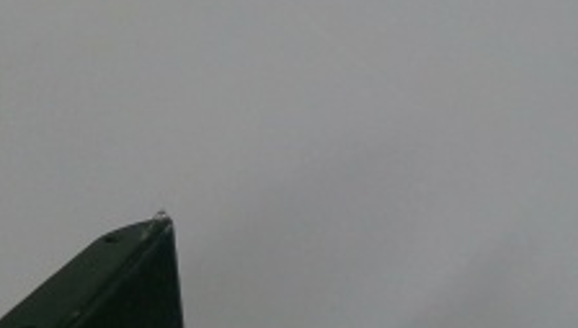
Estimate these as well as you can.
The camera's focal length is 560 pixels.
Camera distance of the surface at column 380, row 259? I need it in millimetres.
roughly 166mm
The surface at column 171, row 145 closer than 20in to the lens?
yes
